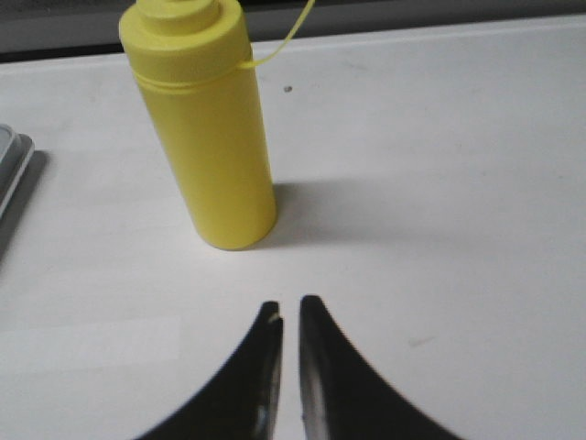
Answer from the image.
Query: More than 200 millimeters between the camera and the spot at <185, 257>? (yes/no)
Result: yes
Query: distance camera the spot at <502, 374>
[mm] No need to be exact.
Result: around 257 millimeters
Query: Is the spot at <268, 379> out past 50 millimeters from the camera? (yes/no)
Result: yes
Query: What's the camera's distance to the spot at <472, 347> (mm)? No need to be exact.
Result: around 268 millimeters
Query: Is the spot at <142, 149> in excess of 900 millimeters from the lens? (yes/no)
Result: no
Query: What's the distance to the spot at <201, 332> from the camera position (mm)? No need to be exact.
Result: around 288 millimeters
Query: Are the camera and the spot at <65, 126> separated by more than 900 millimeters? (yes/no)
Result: no
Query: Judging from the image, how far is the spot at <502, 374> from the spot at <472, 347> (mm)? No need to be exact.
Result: around 20 millimeters
